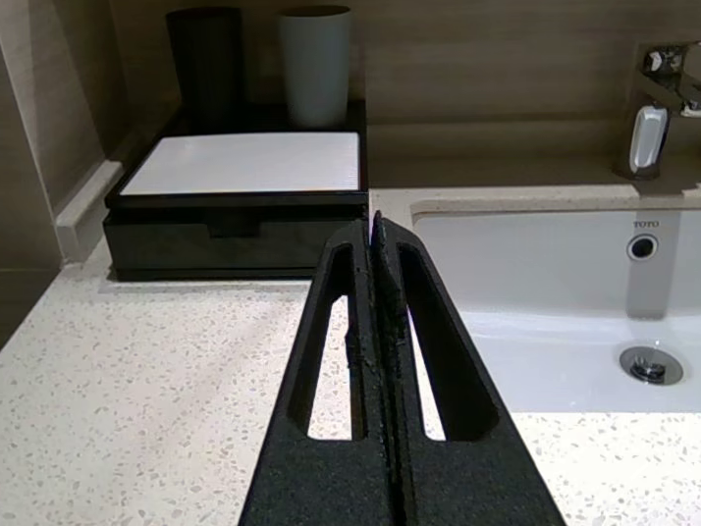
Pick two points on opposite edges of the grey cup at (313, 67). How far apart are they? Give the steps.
Physical size ≈ 6.3 cm
Endpoints: (283, 67), (348, 67)
Size in the image = 348 − 283 = 65 px
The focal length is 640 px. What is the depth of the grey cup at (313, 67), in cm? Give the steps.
Depth = focal length × physical size / size in the image = 640 × 6.3 / 65 = 62.0 cm
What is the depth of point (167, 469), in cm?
36.7
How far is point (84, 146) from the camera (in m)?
0.613
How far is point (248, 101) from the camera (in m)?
0.726
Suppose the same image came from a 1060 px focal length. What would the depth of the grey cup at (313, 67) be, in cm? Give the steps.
Depth = focal length × physical size / size in the image = 1060 × 6.3 / 65 = 102.7 cm
